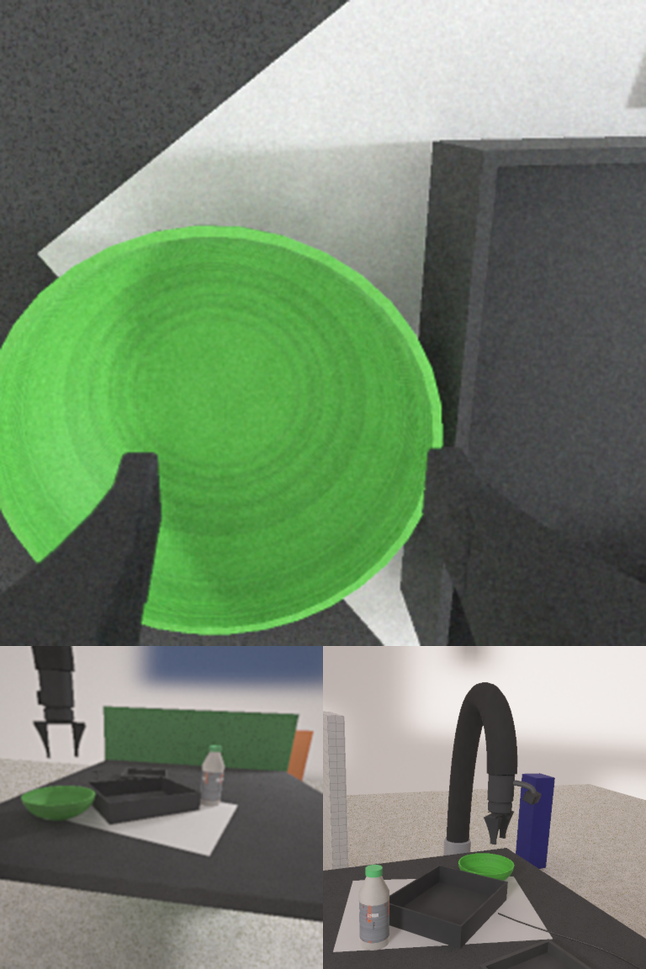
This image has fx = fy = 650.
**How far away does the tray at (632, 361) sit from the point where this was shot (inches)? Answer in a sentence.**
Measured from the camera, the tray at (632, 361) is 10.5 inches away.

**Would the surface at (151, 264) be farther from the viewpoint than the surface at (223, 461)? True or false?**
false

**What depth does the camera see the surface at (461, 343) at (inches)? Answer in a sentence.**
The surface at (461, 343) has a depth from the camera of 8.2 inches.

**In this image, which is closer: the surface at (63, 361) or the surface at (555, 451)? Answer in a sentence.**
Depth-wise, of the surface at (63, 361) and the surface at (555, 451), the nearer is the surface at (63, 361).

**Estimate the true distance between the tray at (632, 361) and the surface at (63, 361). Give it in inches. Answer in a sentence.**
The tray at (632, 361) and the surface at (63, 361) are 8.5 inches apart.

